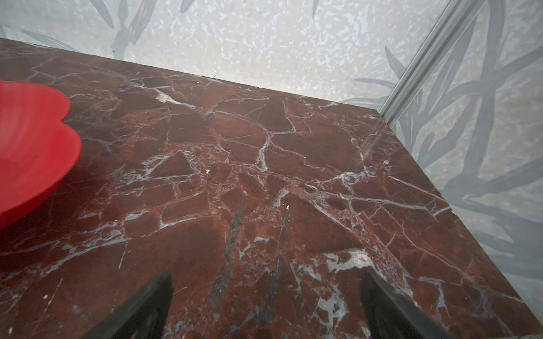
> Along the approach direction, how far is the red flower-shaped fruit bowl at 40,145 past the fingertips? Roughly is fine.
~109 millimetres.
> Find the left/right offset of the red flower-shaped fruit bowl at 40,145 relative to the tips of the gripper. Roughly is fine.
206 millimetres left.
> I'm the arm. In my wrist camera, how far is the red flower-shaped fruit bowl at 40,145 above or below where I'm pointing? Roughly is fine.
27 millimetres up.
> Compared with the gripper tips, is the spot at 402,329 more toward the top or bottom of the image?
Bottom.
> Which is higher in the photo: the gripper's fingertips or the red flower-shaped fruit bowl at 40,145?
The red flower-shaped fruit bowl at 40,145.
